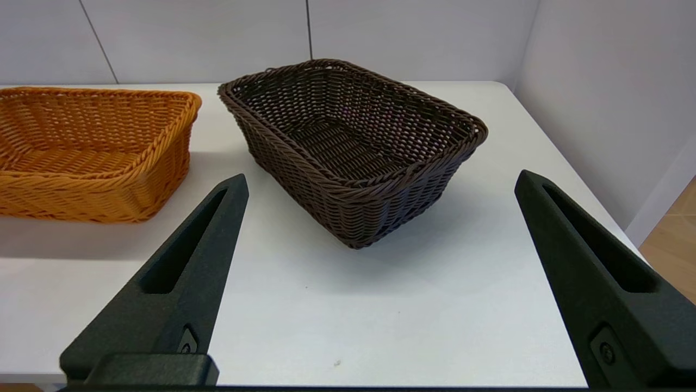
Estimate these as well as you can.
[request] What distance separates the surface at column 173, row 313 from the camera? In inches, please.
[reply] 2.8 in
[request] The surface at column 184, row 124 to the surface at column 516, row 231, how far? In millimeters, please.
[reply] 399 mm
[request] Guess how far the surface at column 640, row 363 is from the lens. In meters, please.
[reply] 0.069 m
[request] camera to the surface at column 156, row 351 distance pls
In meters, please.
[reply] 0.065 m
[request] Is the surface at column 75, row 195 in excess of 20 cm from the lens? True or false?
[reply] true
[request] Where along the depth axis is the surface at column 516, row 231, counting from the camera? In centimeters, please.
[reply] 38.0 cm
